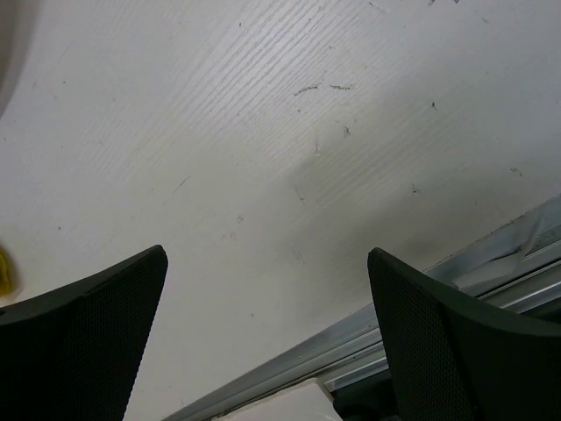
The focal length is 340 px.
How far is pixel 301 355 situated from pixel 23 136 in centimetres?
29.4

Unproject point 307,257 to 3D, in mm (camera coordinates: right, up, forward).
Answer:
(19, -30, 244)

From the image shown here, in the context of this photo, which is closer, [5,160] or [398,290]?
[398,290]

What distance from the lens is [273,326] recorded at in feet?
0.894

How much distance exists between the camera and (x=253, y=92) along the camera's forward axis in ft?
0.719

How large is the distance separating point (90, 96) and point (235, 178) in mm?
128

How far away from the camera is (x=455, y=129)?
0.193 meters

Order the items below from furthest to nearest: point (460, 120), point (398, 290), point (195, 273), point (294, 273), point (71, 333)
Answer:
point (195, 273) > point (294, 273) > point (460, 120) > point (398, 290) > point (71, 333)

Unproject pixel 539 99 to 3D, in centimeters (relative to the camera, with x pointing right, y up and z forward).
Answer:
(13.5, 6.1, 17.7)

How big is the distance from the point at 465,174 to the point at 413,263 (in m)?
0.065

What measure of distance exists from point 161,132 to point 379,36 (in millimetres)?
157

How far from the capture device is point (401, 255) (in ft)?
0.736

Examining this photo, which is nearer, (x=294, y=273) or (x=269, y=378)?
(x=294, y=273)

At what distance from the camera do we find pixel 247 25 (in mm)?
207

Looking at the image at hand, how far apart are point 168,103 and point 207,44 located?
4.9 cm

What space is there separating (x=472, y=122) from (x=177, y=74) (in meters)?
0.186

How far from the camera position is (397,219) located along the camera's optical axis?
0.714 ft

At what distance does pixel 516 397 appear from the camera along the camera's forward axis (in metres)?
0.059

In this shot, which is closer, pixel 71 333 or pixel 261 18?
pixel 71 333

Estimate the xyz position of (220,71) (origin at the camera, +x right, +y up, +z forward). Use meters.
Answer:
(-0.039, 0.093, 0.221)

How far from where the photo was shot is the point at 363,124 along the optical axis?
20.6 centimetres

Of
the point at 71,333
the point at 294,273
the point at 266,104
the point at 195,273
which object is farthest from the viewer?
the point at 195,273

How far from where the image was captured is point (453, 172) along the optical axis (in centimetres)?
19.9
